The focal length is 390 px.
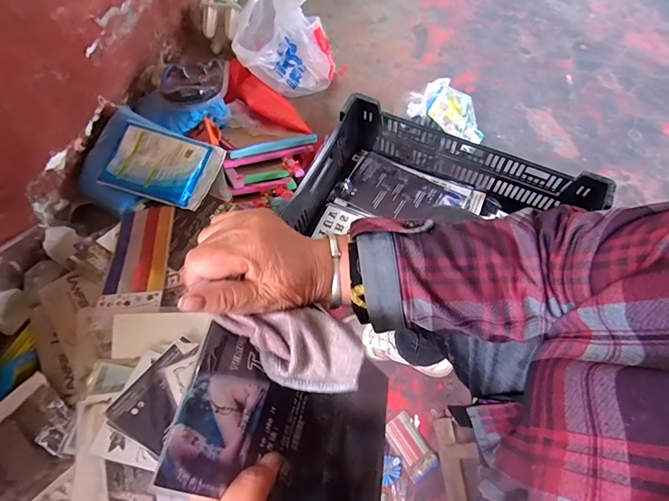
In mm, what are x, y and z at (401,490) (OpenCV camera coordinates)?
(122, 431, 690)

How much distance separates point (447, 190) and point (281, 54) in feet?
1.854

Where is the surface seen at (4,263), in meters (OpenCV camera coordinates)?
(-0.598, 0.023, 0.783)

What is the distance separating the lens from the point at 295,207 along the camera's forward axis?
85.5cm

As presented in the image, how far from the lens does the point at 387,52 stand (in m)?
1.249

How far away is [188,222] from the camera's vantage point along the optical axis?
795 mm

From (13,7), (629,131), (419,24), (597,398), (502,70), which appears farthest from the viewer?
(419,24)

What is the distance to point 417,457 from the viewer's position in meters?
0.711

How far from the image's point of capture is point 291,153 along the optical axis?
3.132ft

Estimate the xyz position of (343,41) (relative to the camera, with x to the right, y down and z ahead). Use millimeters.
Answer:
(35, -692, 1292)

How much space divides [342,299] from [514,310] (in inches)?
5.59

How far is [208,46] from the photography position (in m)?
1.261

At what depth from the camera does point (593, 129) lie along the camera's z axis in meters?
1.053

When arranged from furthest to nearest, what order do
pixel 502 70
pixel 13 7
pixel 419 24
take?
1. pixel 419 24
2. pixel 502 70
3. pixel 13 7

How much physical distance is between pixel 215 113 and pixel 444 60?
0.737 meters

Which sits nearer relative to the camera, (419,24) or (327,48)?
(327,48)

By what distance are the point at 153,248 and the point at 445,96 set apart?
73.2cm

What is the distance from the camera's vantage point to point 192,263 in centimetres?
27.0

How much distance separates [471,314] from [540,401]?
0.267 ft

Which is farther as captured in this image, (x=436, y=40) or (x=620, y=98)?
(x=436, y=40)

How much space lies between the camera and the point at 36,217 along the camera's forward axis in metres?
0.818

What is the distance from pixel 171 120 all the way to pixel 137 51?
0.252m

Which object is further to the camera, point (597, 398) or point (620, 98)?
point (620, 98)
